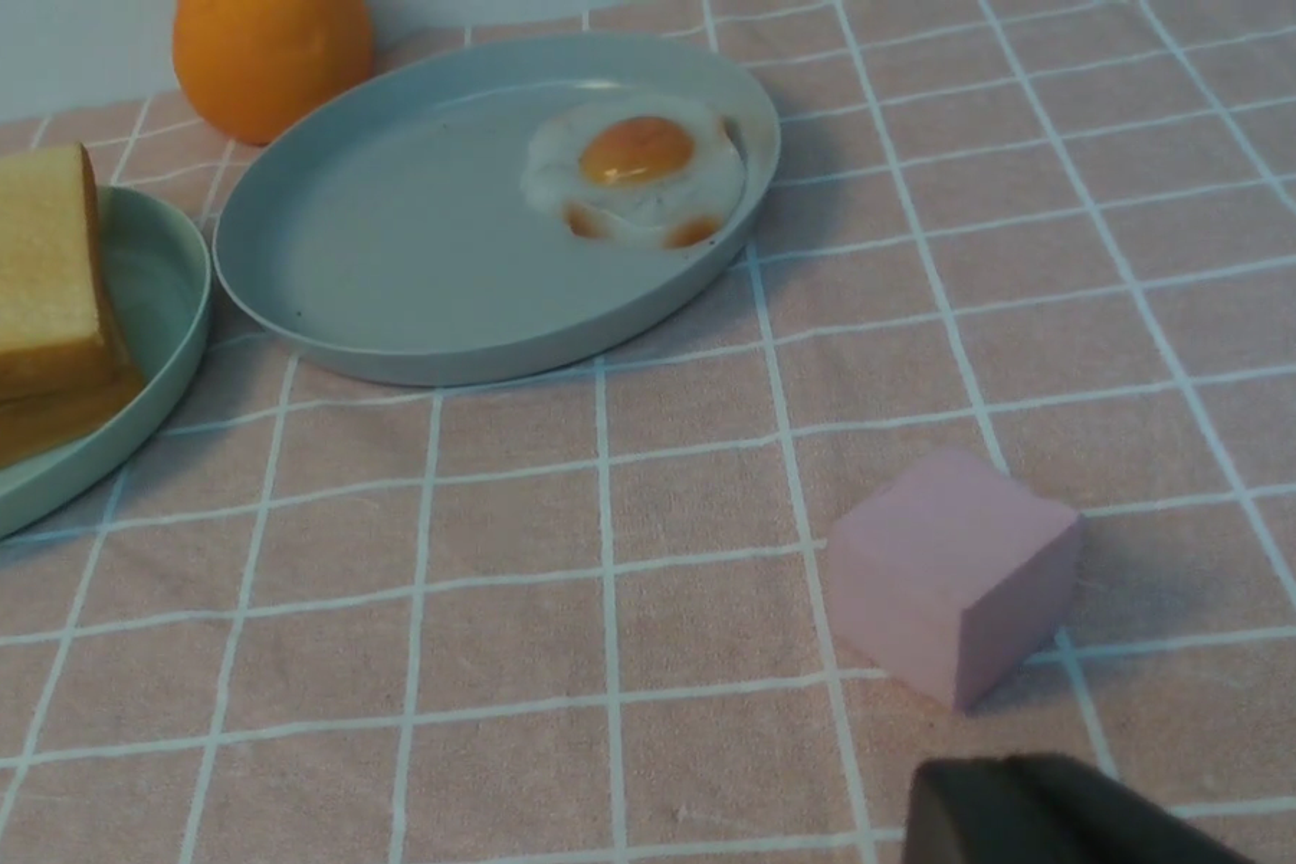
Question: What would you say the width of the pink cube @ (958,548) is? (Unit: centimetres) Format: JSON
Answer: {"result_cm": 5.1}

